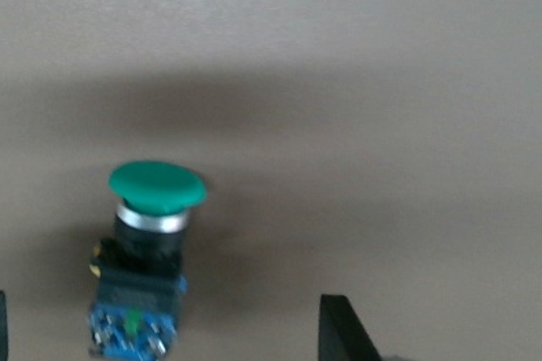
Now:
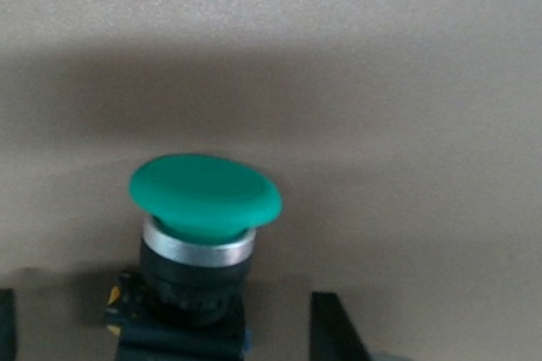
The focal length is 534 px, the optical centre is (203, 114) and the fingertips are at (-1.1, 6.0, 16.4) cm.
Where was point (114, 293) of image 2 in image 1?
[97, 251]
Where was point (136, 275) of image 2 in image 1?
[110, 239]
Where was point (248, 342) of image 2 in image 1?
[183, 281]
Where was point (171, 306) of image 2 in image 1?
[132, 257]
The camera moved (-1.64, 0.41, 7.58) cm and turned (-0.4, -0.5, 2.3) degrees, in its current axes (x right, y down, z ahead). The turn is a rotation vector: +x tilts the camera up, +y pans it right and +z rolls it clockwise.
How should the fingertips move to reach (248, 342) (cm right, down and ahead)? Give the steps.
In image 1: (183, 281)
Lens distortion: small
With the camera's turn undone = (183, 281) rotated by (0.4, 0.5, -2.3) degrees = (194, 277)
Disparity in y = 277 − 342 = -65 px
Pixels from centre = 277 − 114 = 163 px
Depth = (focal length × move down − pixels from centre × move ahead) / disparity = (534 × 0.41 − 163 × 7.58) / (-65) = (218.94 − 1235.54) / (-65) = -1016.6 / (-65) = 15.6 cm
Right of the camera = (x − centre x) × depth / focal length = (248 − 203) × 15.6 / 534 = 1.3 cm
Down from the camera = (y − centre y) × depth / focal length = (342 − 114) × 15.6 / 534 = 6.7 cm
Offset = (right, down, depth) − fingertips = (1.3, 6.7, 15.6) − (-1.1, 6.0, 16.4) = (2.4, 0.7, -0.8) cm
Between the fingers? maybe
